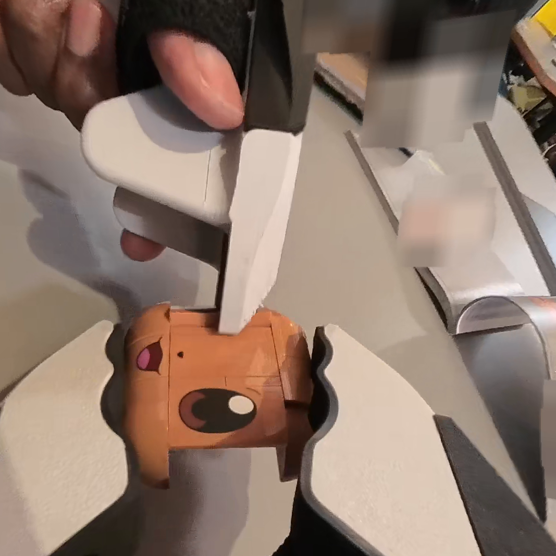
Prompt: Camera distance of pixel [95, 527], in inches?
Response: 2.3 in

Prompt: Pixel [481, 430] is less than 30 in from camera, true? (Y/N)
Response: Y

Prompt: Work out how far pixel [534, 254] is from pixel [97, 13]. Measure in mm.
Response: 503 mm

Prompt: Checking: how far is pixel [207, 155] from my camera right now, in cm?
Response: 12.2 cm

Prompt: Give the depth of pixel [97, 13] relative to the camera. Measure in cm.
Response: 13.4 cm

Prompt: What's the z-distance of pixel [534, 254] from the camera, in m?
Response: 0.512 m

